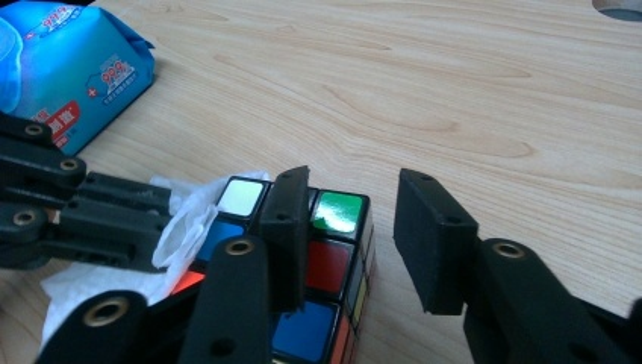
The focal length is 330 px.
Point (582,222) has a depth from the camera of 15 centimetres.
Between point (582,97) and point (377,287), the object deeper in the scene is point (582,97).
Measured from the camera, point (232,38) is 31 centimetres away.
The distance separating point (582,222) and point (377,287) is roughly 10 centimetres.
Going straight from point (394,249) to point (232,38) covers 25 centimetres.
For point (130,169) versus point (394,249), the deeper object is point (130,169).
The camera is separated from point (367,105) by 22 centimetres.
